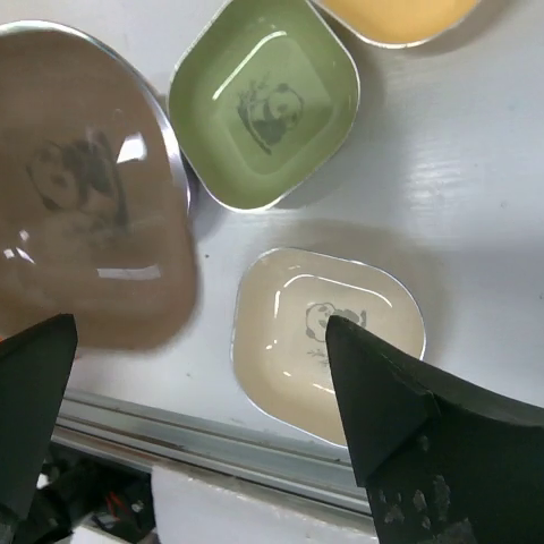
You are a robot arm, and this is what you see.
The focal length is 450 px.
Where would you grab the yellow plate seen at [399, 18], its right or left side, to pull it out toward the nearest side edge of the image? Right
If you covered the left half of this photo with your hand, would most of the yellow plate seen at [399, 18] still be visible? Yes
